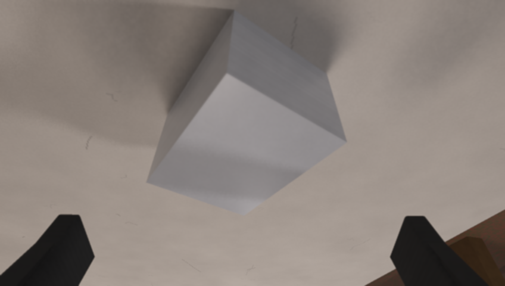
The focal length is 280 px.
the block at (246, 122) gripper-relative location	Right by 0.1 cm, up by 3.7 cm and forward by 0.4 cm
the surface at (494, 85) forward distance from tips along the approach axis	3.8 cm
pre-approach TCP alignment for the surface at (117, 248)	Left by 10.1 cm and down by 11.0 cm
